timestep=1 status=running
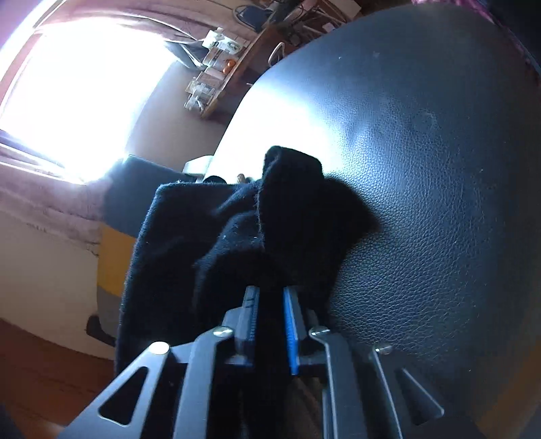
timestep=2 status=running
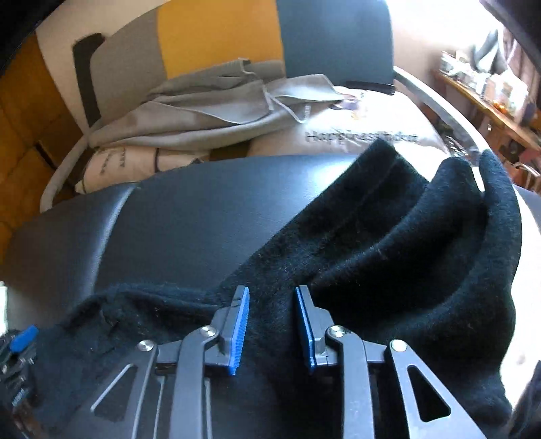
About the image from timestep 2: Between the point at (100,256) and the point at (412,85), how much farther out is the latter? 0.236 metres.
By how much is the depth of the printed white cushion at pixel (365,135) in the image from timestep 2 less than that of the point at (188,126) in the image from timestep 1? 0.774 metres.
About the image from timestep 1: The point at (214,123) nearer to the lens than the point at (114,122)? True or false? False.
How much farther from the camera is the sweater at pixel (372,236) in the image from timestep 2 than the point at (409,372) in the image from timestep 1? 0.086 metres.
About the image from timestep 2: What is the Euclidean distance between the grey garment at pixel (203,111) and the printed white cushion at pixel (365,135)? 0.379 metres.
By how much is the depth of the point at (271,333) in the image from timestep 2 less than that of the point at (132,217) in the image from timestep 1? 0.807 metres.
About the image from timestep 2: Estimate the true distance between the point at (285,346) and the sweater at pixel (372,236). 0.091 metres.
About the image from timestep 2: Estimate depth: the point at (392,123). 0.380 metres.
